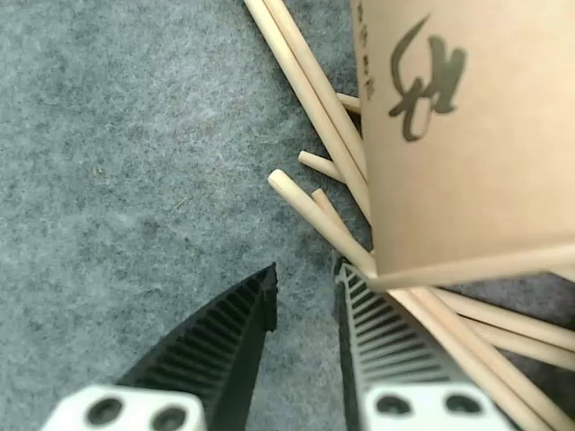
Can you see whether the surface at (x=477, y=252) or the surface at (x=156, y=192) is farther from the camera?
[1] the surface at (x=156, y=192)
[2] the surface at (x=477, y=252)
[1] the surface at (x=156, y=192)

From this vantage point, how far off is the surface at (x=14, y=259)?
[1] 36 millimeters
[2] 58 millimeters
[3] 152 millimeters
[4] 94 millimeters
[3] 152 millimeters

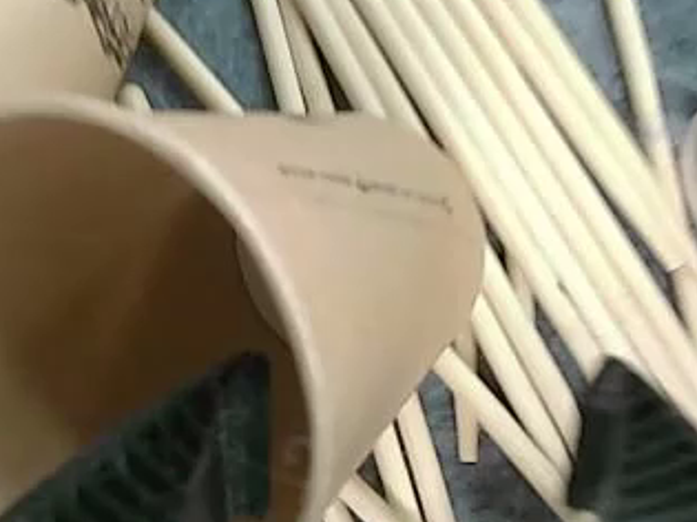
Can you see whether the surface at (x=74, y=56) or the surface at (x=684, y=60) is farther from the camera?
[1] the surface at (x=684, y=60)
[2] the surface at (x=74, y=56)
[1] the surface at (x=684, y=60)

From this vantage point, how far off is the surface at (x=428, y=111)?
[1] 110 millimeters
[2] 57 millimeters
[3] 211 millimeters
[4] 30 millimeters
[3] 211 millimeters

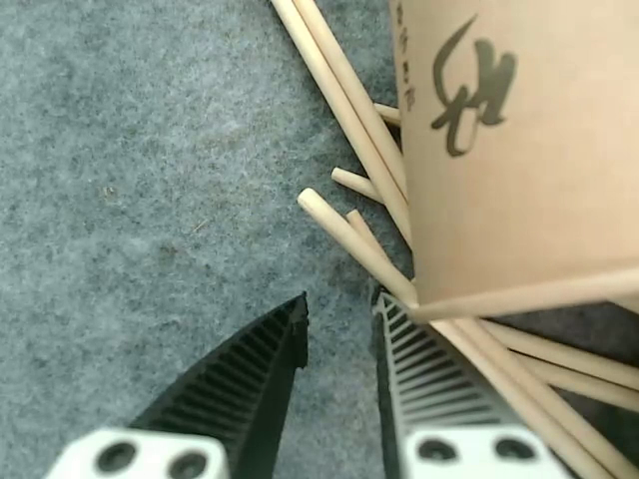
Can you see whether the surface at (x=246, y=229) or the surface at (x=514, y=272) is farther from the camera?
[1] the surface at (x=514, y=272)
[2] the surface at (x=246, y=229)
[2] the surface at (x=246, y=229)

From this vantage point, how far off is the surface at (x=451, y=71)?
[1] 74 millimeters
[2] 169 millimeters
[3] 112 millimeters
[1] 74 millimeters

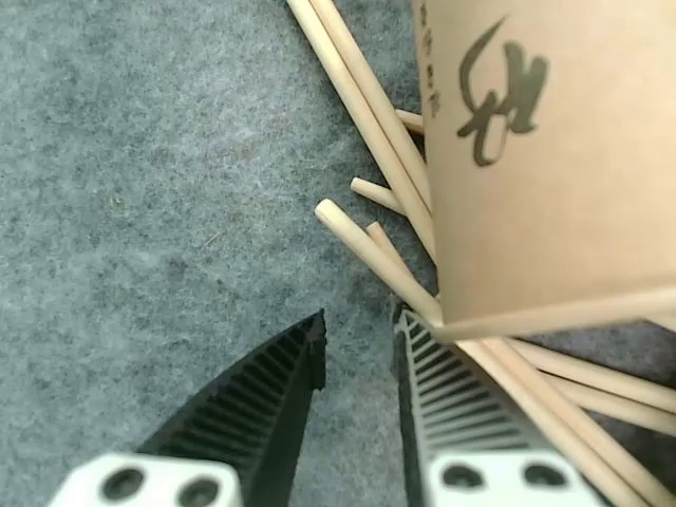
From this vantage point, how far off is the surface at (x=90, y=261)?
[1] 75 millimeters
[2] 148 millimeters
[2] 148 millimeters

